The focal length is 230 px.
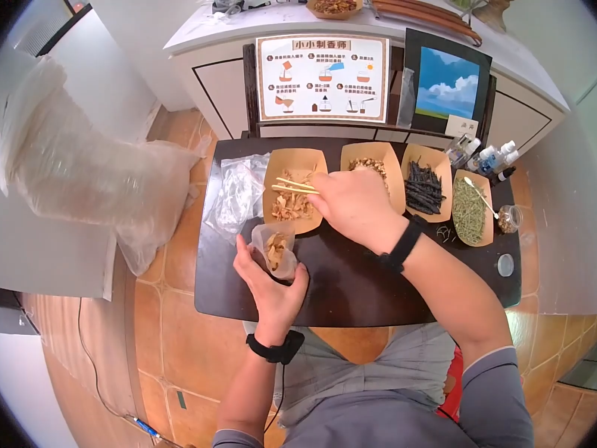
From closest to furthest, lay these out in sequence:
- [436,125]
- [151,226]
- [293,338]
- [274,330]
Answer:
[274,330] < [293,338] < [436,125] < [151,226]

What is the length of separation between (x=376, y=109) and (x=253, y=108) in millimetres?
284

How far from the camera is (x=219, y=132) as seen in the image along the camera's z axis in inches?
31.18

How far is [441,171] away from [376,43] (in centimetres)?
31.7

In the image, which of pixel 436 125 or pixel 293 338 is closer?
pixel 293 338

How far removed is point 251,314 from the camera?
1.348 feet

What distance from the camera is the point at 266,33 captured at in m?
0.372

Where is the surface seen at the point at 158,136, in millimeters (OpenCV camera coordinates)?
(-911, -564, 1210)

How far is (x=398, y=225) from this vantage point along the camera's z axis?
25.9 centimetres

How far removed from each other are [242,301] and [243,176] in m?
0.244

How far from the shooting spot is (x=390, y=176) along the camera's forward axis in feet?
1.409

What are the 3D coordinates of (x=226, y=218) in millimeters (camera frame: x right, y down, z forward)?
(-142, -10, 437)

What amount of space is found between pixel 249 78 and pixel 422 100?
0.392 metres

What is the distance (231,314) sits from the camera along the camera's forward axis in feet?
1.328

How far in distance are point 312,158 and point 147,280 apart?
1.144 metres

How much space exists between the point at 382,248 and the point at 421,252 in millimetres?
48

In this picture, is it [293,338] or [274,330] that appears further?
[293,338]

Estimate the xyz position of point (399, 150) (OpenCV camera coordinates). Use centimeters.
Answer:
(20.5, -15.0, 41.9)

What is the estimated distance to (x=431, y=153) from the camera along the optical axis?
43.4 centimetres

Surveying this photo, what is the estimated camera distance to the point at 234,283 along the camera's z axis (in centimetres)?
42.6

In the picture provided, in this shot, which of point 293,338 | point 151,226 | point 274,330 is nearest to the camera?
point 274,330

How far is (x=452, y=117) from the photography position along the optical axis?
0.413m

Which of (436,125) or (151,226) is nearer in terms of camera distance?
(436,125)
